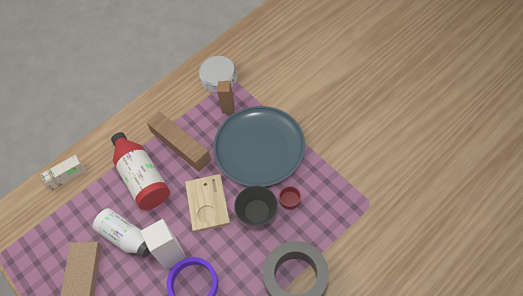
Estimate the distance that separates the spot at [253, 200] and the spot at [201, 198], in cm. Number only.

10.3

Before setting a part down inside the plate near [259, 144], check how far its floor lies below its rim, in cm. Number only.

1.5

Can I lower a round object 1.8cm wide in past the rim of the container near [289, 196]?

yes

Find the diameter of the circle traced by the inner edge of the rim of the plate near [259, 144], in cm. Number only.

18.4

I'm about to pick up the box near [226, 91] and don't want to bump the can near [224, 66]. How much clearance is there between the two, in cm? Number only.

2.7

